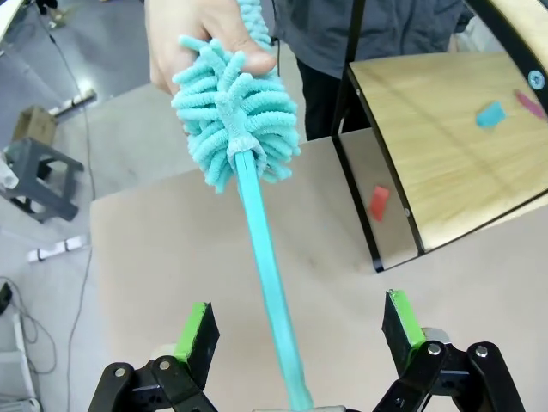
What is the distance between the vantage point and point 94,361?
1.182 meters

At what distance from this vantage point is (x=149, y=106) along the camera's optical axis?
62.41 inches

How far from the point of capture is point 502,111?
0.265 m

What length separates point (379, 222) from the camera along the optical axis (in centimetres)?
40.7

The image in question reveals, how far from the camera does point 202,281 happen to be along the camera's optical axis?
40.0cm

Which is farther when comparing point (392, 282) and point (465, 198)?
point (392, 282)

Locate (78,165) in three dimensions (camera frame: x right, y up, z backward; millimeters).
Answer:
(-1081, 227, -1483)

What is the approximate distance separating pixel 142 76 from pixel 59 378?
1.776 meters

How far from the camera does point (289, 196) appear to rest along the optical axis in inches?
16.79

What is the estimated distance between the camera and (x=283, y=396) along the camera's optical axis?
34.8 cm

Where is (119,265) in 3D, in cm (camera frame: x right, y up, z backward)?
(-22.7, -8.6, -41.4)

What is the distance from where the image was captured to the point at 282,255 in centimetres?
40.3

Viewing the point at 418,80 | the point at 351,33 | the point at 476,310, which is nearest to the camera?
the point at 351,33

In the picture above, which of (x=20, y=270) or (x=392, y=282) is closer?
(x=392, y=282)

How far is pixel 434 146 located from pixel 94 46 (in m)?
2.455

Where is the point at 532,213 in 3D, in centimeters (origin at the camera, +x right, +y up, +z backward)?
(42.4, -1.1, -38.7)

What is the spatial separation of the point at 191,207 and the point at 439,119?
334 millimetres

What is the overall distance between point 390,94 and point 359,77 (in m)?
0.035

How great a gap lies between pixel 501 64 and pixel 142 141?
1581 mm

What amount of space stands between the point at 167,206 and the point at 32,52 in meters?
2.940

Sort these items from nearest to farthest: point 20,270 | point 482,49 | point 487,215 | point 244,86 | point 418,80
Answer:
point 244,86 < point 487,215 < point 418,80 < point 20,270 < point 482,49

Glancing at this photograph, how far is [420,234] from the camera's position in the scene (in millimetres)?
237

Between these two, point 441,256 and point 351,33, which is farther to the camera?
point 441,256
